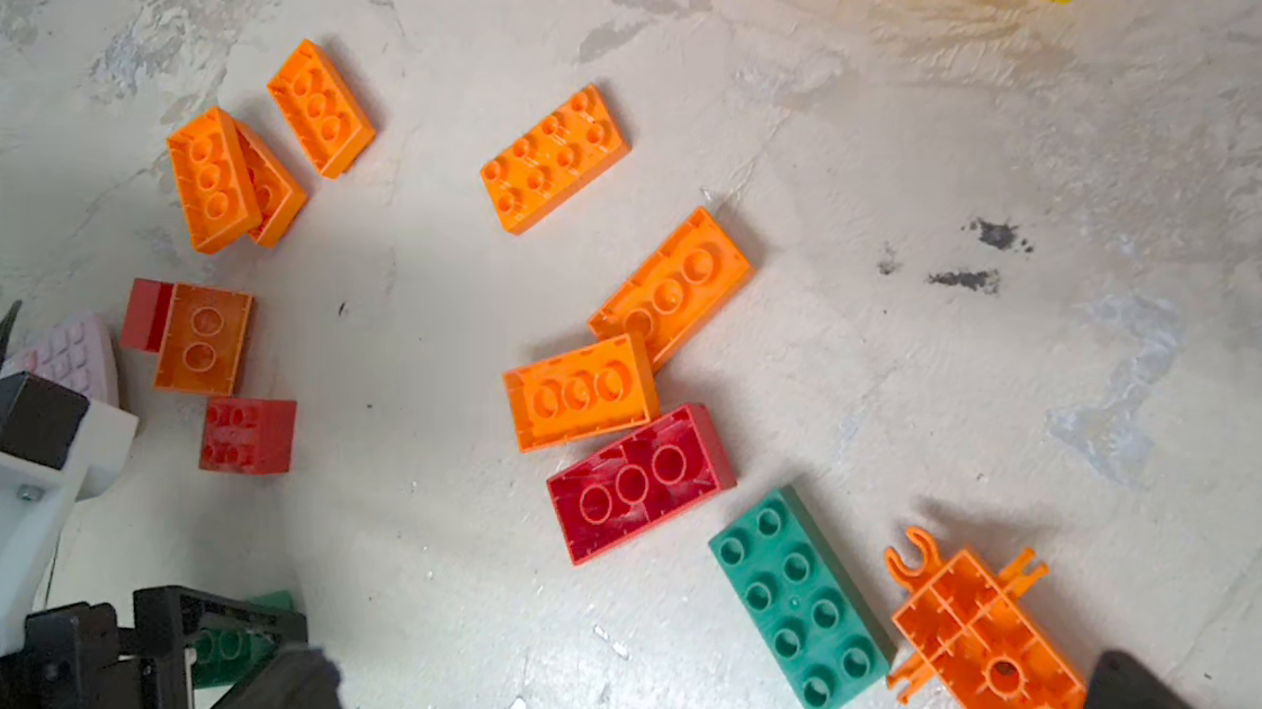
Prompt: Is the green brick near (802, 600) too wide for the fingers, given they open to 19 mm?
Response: Yes

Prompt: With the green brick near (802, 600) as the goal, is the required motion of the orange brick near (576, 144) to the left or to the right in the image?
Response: Right

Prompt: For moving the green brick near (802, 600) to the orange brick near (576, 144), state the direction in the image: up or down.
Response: Up

